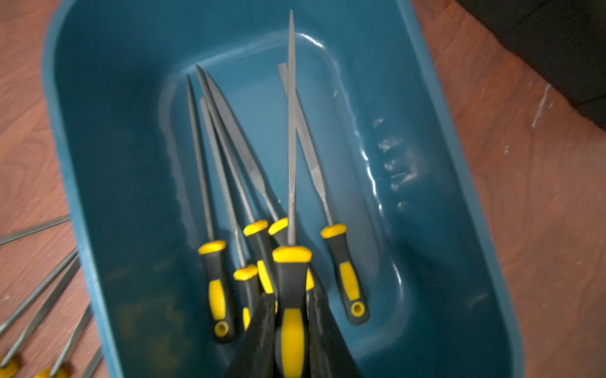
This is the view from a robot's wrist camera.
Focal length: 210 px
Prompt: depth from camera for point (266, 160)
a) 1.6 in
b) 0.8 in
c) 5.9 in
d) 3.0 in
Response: c

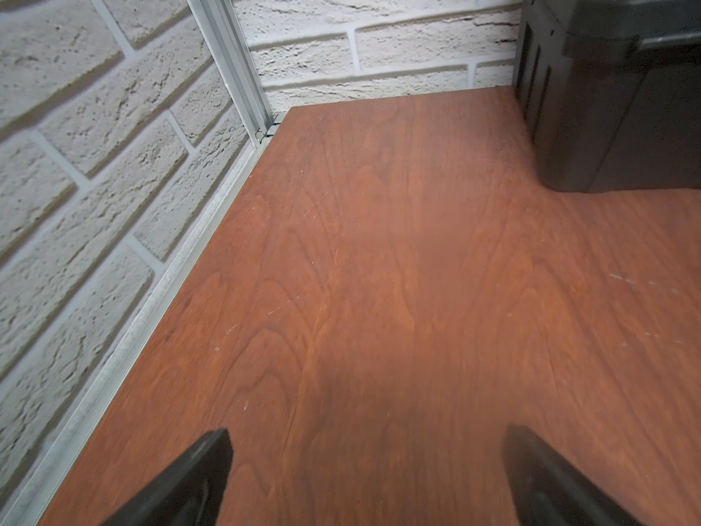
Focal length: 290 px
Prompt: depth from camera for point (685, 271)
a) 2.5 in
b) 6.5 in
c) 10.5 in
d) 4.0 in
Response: b

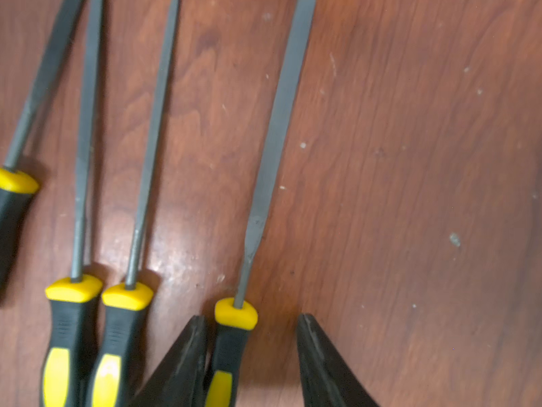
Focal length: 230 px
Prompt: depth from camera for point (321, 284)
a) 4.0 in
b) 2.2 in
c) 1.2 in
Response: a

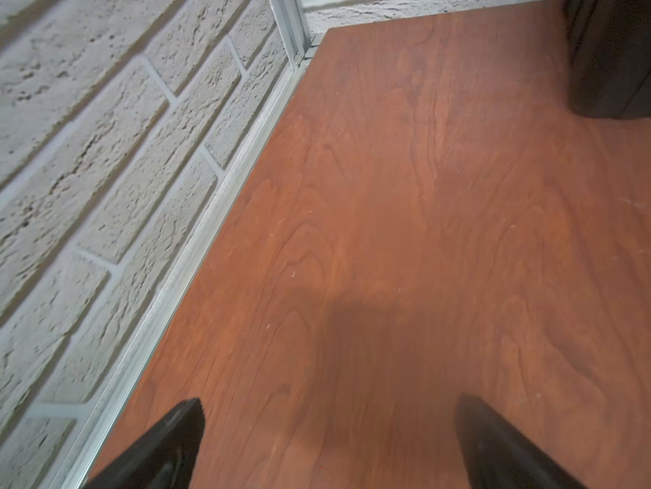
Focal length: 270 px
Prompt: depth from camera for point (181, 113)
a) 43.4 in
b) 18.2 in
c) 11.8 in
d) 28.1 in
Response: c

